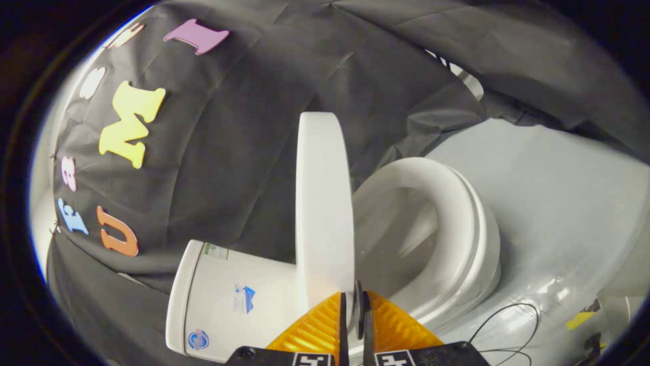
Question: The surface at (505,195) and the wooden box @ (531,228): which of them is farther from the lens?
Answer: I can't see the wooden box here.

